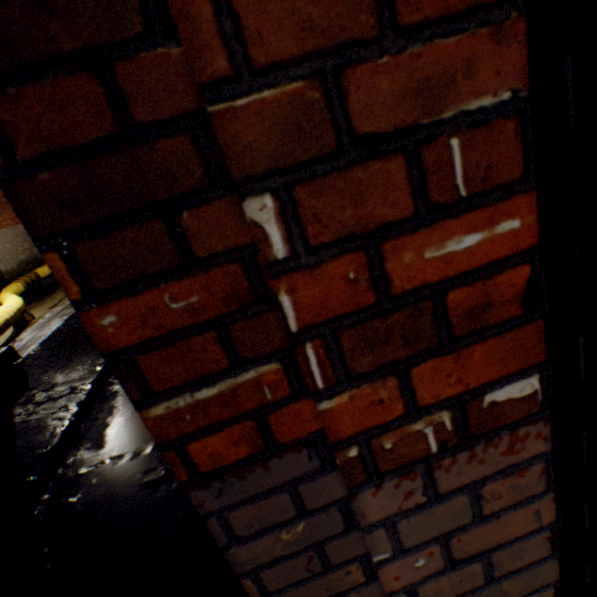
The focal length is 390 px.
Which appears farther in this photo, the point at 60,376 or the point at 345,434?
the point at 60,376

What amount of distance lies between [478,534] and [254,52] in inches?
32.2

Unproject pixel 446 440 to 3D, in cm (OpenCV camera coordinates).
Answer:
(24, 22, 59)

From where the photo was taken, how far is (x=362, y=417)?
21.8 inches

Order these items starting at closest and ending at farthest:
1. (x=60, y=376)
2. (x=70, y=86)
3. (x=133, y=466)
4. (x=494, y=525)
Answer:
1. (x=70, y=86)
2. (x=494, y=525)
3. (x=133, y=466)
4. (x=60, y=376)

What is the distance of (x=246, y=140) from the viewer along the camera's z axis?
0.42 metres

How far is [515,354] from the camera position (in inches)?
21.9

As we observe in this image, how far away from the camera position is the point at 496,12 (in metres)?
0.41

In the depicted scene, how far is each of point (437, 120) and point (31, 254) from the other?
20047 millimetres

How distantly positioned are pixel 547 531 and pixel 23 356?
729cm

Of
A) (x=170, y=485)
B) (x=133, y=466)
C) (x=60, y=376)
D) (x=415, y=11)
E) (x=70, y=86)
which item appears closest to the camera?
(x=415, y=11)

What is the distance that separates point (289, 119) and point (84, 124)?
11.4 inches

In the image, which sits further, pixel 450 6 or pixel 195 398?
pixel 195 398

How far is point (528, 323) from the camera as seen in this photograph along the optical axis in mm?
544

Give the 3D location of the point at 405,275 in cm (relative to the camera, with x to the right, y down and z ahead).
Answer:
(14, -3, 49)

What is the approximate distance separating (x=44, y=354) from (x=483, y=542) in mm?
7189

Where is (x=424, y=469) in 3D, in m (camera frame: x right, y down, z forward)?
(0.20, 0.28, 0.60)

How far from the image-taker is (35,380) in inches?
228

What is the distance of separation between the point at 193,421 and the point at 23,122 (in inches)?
19.3

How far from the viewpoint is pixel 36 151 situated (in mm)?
545

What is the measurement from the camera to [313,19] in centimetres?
40

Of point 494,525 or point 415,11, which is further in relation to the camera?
point 494,525

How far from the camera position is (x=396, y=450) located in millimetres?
583
